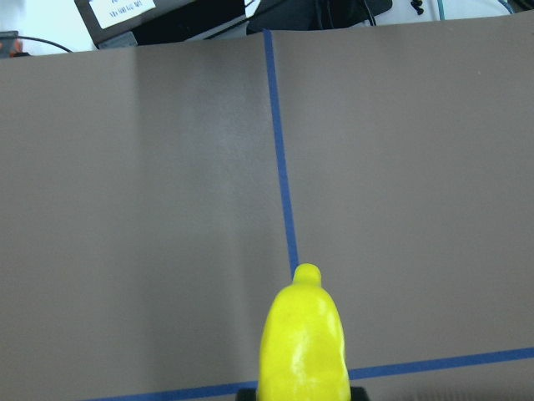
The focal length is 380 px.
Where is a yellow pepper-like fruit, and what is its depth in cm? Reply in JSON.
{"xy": [303, 368], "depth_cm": 13.6}
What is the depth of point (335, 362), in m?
0.139
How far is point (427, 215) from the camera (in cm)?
43.7
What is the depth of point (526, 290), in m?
0.416
